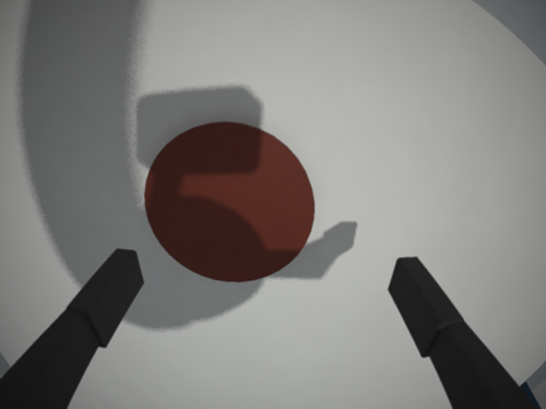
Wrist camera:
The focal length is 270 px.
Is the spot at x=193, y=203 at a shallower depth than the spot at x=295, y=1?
no
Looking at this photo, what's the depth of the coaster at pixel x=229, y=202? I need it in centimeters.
12.7
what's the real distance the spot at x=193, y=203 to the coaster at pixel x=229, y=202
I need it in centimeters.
1.8
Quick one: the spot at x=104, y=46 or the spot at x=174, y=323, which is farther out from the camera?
spot at x=174, y=323
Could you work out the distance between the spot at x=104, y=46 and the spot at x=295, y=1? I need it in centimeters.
9.5
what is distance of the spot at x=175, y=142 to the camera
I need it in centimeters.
11.6
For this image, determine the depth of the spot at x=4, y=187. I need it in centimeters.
13.1
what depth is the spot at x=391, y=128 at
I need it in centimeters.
11.5
